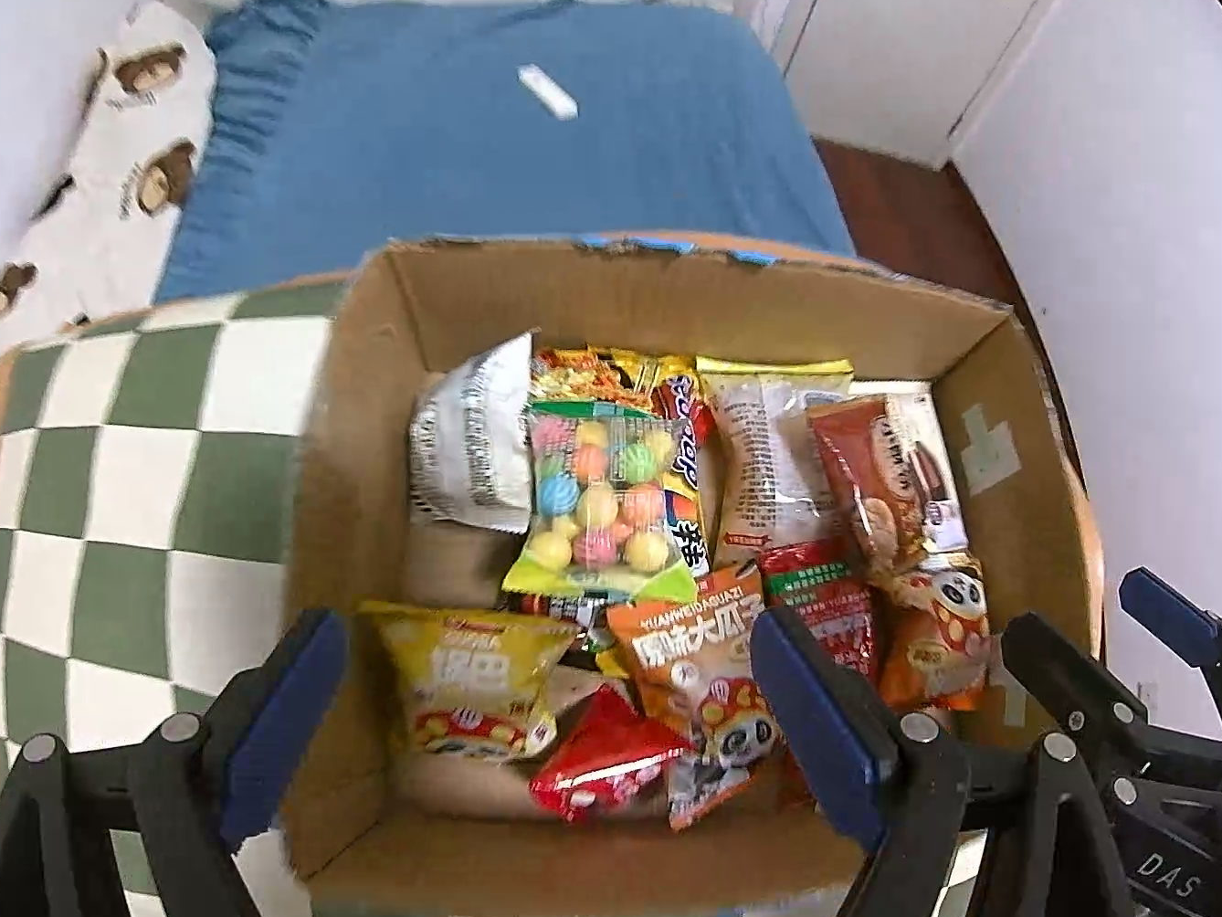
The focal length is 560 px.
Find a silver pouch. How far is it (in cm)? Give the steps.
Position in the image: (469, 447)
Opposite edges: (470, 527), (471, 357)
Apparent span = √((471 - 470)² + (527 - 357)²) = 170 px
True span ≈ 7.4 cm
Distance from the camera = focal length × true span / apparent span = 560 × 7.4 / 170 = 24.4 cm
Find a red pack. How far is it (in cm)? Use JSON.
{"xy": [606, 757], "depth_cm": 19.6}
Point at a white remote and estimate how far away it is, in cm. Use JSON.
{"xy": [547, 90], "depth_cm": 88.5}
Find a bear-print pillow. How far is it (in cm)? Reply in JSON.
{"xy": [122, 136], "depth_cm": 67.8}
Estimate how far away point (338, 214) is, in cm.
76.4
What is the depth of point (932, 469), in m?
0.262
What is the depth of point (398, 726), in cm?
21.2
